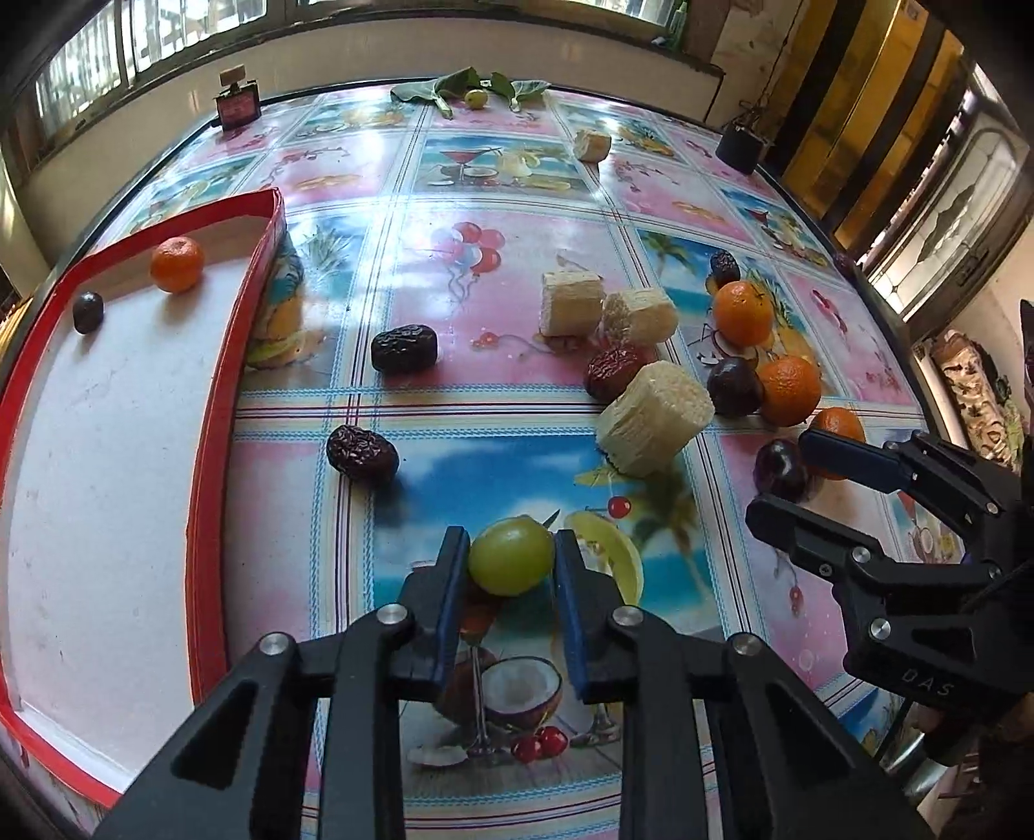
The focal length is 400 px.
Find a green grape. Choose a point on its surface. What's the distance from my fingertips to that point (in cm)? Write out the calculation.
Where the fingertips would meet: pixel (512, 540), depth ≈ 13.1 cm
Green grape: pixel (511, 566), depth ≈ 10.7 cm
Ahead = object depth - fingertip depth = 10.7 - 13.1 = -2.4 cm
Right of the fingertips ≈ 0.0 cm
Down from the fingertips ≈ 0.1 cm
Straight-line distance = sqrt(ahead^2 + right^2 + down^2) = sqrt((-2.4)^2 + 0.0^2 + 0.1^2) = 2.4 cm
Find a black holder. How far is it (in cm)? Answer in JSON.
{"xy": [740, 144], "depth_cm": 33.1}
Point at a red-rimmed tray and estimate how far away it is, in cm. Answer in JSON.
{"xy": [214, 420], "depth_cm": 10.2}
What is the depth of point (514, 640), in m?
0.114
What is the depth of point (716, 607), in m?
0.126
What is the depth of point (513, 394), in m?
0.154
